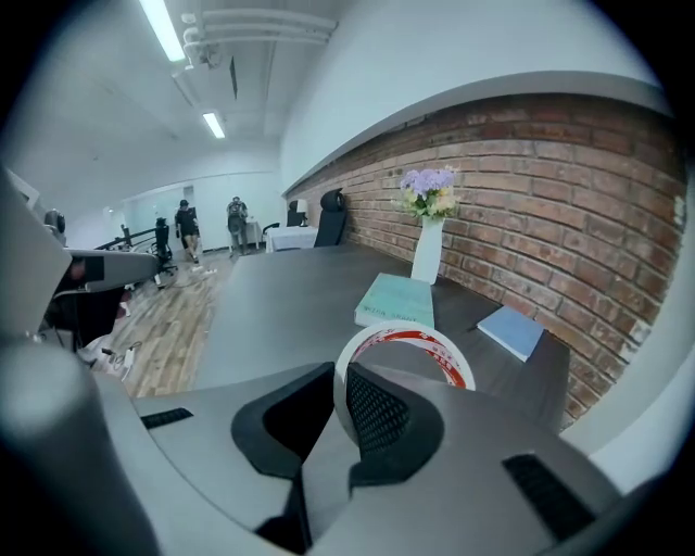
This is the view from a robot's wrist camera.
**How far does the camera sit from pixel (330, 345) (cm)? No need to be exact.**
Pixel (330, 345) sits about 30 centimeters away.

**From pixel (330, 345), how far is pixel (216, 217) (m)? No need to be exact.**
Roughly 4.91 meters in a straight line.

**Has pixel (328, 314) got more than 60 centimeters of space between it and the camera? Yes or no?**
No

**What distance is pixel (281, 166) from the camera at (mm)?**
It's 3250 millimeters away.

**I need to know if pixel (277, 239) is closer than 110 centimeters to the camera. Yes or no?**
No

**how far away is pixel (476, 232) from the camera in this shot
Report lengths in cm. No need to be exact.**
Depth: 46 centimeters.

